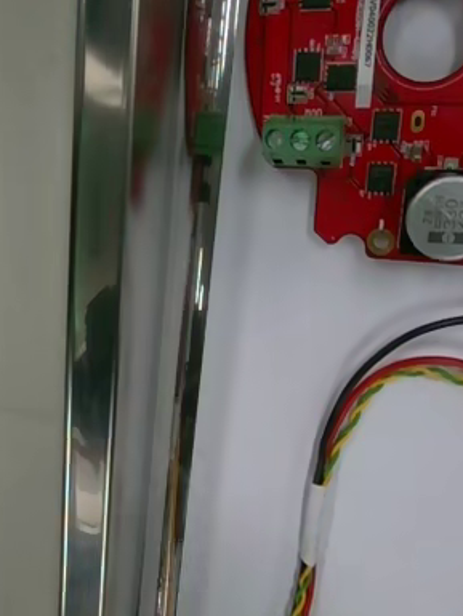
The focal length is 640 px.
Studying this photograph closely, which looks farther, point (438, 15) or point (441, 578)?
point (441, 578)

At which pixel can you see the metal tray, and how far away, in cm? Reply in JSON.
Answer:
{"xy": [103, 304], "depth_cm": 12.4}

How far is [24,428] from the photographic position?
0.556 feet

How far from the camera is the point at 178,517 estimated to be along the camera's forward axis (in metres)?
0.169

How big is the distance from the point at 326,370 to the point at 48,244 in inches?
2.96

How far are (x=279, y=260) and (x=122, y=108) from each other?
0.054 metres

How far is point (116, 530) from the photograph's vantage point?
143 millimetres

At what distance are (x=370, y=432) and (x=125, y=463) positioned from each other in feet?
0.202

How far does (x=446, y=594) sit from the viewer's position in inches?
6.71

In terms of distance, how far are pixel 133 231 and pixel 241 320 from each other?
42 millimetres

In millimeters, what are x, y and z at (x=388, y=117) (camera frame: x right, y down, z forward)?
(32, -39, 135)

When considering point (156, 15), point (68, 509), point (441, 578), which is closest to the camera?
point (156, 15)

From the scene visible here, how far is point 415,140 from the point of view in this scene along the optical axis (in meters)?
0.135

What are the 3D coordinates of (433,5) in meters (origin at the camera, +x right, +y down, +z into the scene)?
(0.039, -0.059, 0.130)

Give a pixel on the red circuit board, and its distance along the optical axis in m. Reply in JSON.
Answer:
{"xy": [423, 31], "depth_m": 0.132}

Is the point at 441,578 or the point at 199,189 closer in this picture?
the point at 199,189

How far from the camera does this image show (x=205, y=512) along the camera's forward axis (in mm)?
170

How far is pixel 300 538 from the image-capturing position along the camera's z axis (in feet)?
0.554

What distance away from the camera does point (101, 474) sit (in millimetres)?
134
